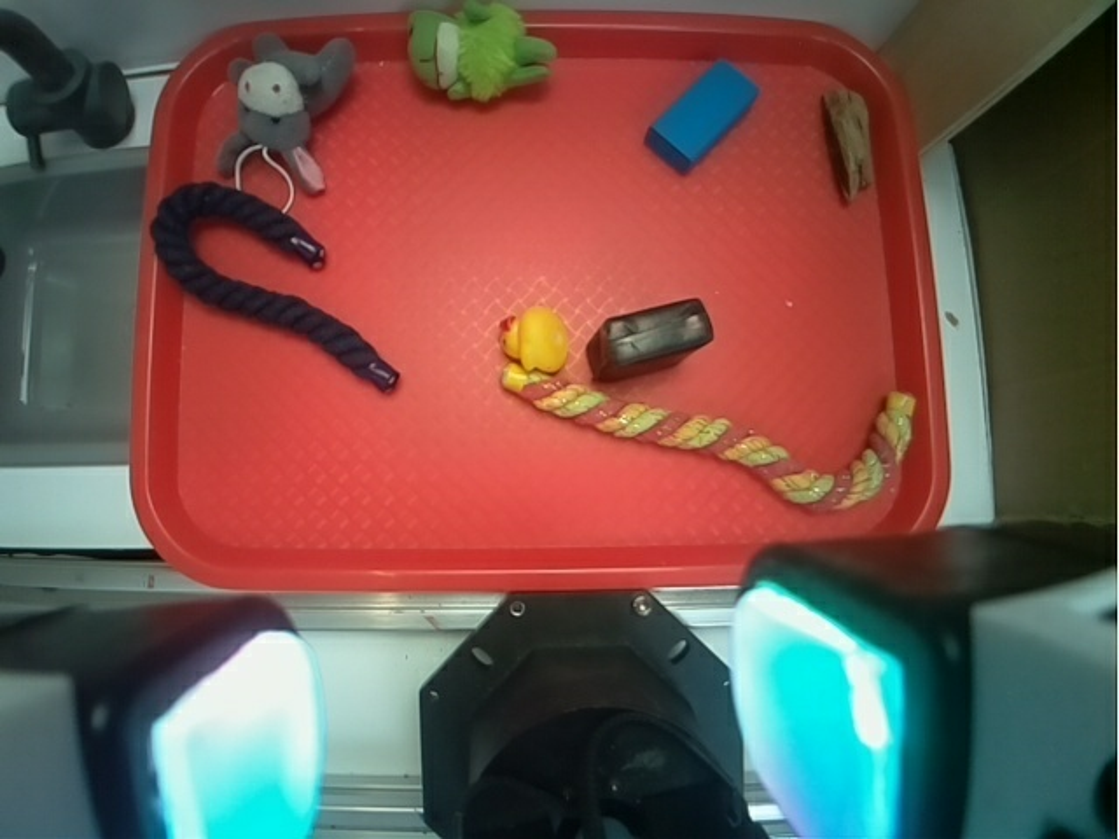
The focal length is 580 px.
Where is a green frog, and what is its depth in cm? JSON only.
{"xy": [474, 46], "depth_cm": 28.5}
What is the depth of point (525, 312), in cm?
29.8
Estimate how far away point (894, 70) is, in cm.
30.9
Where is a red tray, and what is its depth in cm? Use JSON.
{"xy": [439, 507], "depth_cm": 29.4}
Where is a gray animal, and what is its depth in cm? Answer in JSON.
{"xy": [273, 105], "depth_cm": 27.7}
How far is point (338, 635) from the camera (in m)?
0.29
